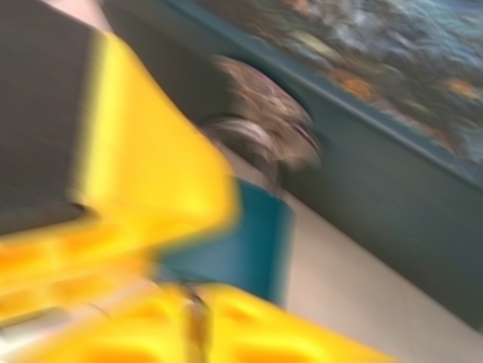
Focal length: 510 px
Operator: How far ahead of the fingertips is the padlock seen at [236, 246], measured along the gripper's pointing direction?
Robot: 0.9 centimeters
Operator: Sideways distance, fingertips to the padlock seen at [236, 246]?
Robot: right 0.7 centimeters
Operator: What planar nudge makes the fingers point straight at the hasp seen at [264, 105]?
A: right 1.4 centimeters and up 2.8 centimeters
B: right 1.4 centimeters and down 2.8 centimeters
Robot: A: right 1.4 centimeters and up 2.8 centimeters
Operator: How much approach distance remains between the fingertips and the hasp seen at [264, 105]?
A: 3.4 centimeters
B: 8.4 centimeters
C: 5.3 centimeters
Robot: A: 3.4 centimeters
